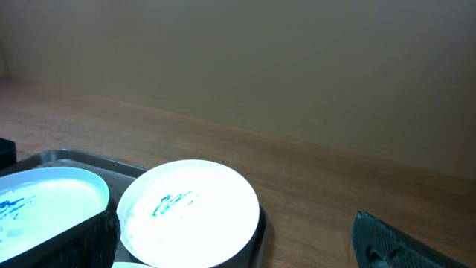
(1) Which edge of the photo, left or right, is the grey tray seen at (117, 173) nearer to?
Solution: left
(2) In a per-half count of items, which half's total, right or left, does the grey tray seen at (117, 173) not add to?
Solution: right
